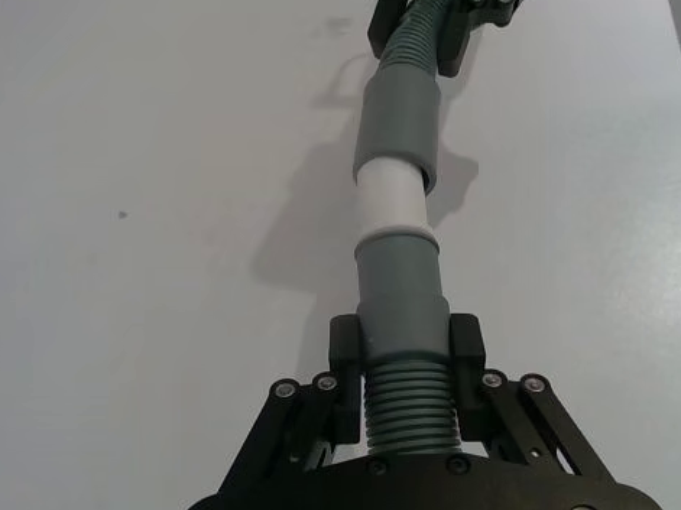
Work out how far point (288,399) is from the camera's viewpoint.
13.2 cm
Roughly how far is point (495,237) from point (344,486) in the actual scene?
21.1 cm
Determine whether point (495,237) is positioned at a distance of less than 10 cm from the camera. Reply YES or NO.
NO
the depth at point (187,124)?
35.5 cm
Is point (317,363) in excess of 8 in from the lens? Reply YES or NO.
YES
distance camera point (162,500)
22.8 cm
